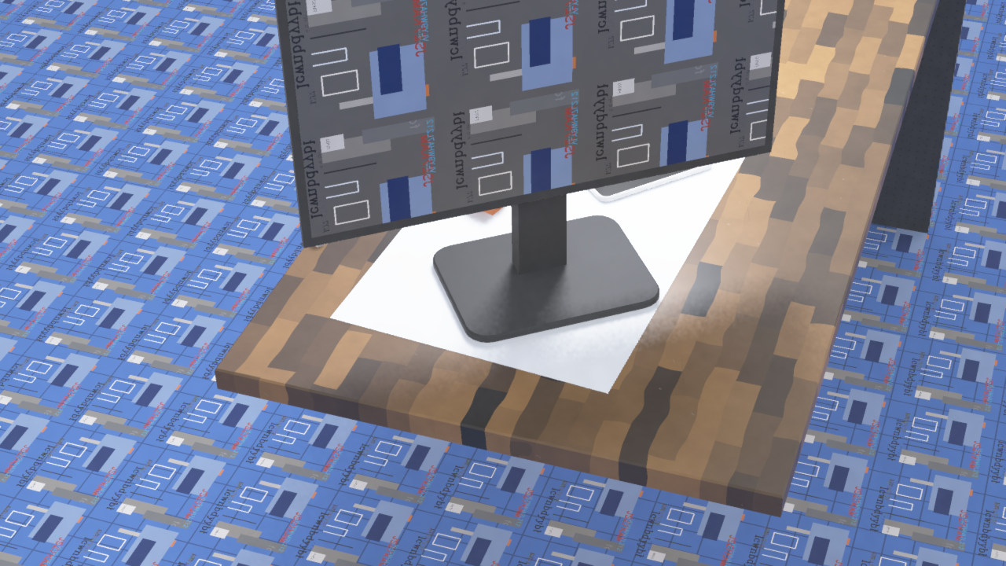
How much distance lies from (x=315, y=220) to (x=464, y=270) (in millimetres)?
215

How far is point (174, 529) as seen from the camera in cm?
267.8

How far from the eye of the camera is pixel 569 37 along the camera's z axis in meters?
1.714

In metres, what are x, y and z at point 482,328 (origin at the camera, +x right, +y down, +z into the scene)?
(-0.021, 0.049, 1.818)

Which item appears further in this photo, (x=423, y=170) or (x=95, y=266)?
(x=95, y=266)

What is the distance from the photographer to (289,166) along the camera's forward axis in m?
3.463

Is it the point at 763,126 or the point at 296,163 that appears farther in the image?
the point at 763,126

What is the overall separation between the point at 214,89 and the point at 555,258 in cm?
197.0

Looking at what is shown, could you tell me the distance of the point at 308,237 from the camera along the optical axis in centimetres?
175.9

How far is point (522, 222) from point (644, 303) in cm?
15.7

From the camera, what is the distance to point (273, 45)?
3.843 m

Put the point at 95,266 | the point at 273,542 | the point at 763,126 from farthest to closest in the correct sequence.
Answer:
the point at 95,266
the point at 273,542
the point at 763,126

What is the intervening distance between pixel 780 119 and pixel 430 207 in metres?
0.567

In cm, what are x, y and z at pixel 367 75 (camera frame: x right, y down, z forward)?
(-13.1, -20.0, 166.7)

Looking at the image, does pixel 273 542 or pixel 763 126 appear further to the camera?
pixel 273 542

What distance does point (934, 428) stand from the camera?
2.823 m

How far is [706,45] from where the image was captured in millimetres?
1773

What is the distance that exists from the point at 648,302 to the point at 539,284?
0.121 metres

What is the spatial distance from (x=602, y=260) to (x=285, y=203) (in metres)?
1.555

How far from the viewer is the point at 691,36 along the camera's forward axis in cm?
176.1

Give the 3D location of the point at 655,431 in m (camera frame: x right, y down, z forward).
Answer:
(0.150, 0.147, 1.704)

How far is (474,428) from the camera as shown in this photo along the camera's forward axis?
1.715 m

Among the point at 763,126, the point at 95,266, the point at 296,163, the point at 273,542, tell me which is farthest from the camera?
the point at 95,266
